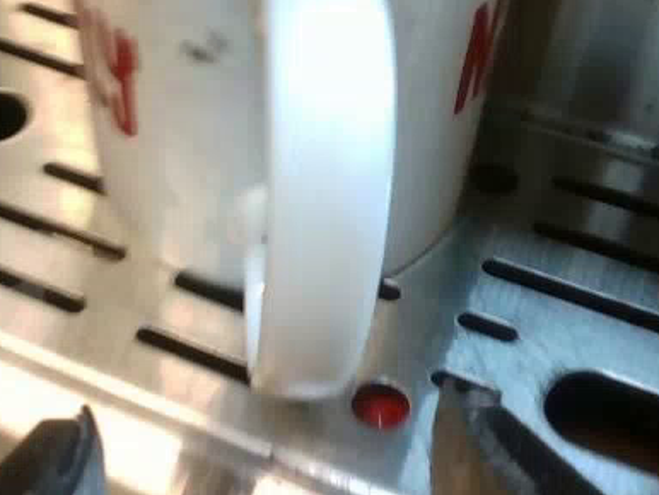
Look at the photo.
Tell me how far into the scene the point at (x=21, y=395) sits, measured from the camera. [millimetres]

Roughly 196 millimetres.

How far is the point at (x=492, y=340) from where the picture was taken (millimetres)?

Roughly 212 millimetres.

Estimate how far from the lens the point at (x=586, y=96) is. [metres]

Roughly 0.247 metres.

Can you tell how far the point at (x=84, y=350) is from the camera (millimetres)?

Roughly 203 millimetres.

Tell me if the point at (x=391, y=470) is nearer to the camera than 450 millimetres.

Yep.

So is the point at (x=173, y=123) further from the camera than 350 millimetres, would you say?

Nope.

